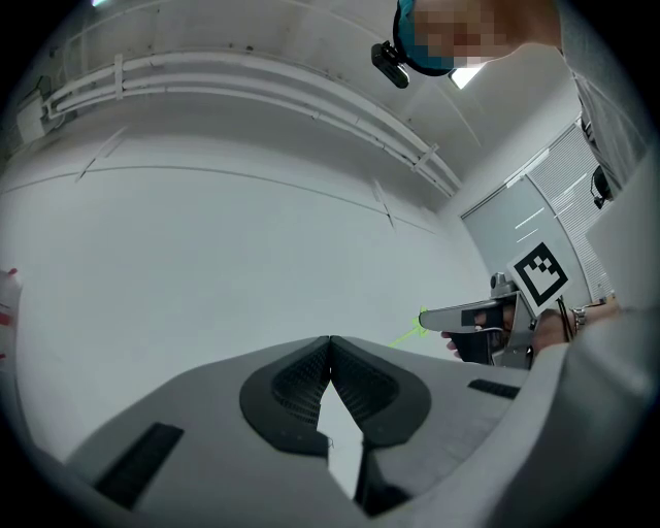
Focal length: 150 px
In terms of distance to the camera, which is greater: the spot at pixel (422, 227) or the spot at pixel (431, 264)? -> The spot at pixel (422, 227) lies farther out.
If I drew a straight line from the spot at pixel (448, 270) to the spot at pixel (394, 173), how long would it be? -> The distance is about 1.45 m.
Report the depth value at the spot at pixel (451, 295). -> It's roughly 1.15 m from the lens.
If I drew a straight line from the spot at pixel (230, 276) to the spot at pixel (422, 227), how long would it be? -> Straight line: 1.71 m.
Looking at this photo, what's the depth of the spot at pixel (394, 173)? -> Maybe 1.89 m.
